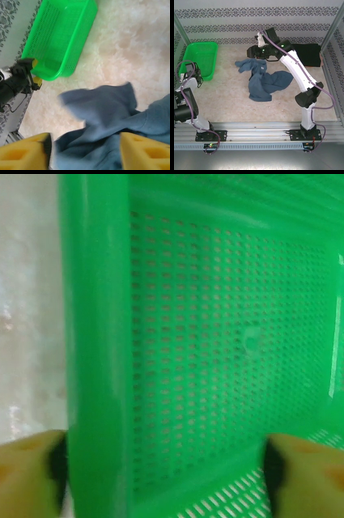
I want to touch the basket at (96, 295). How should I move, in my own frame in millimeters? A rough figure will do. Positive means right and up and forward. [-15, 48, -4]
